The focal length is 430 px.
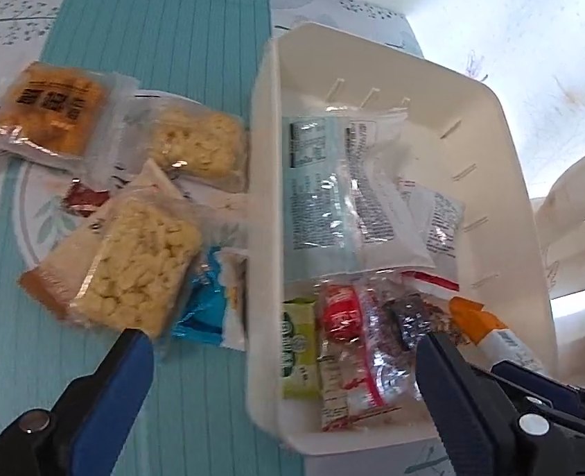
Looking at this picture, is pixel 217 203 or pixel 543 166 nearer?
pixel 217 203

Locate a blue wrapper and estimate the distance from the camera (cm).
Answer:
(206, 311), 27.2 cm

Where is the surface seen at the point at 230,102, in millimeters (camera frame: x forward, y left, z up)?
(374, 56, 124)

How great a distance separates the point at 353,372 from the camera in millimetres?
285

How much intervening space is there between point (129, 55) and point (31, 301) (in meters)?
0.240

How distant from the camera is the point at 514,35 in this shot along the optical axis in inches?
14.93

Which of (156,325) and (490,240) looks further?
(490,240)

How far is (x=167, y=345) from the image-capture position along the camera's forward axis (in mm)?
282

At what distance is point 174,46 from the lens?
14.78 inches

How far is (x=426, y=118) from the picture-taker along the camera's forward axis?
437 mm

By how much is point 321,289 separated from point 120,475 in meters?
0.195

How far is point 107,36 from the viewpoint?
0.353m

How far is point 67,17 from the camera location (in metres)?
0.344

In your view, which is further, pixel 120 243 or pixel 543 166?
pixel 543 166

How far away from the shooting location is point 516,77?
0.374 meters

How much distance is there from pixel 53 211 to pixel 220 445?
20.8cm

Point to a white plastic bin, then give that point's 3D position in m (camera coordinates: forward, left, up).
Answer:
(504, 148), at (0.376, -0.209, 0.087)

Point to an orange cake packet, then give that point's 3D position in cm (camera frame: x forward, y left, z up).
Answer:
(52, 115), at (26.1, 17.1, 8.6)

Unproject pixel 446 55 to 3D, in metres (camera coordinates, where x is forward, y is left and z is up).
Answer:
(0.497, -0.203, 0.237)

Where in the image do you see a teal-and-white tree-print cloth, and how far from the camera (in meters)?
(158, 48), 0.368 meters

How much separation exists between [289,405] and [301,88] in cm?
28.2
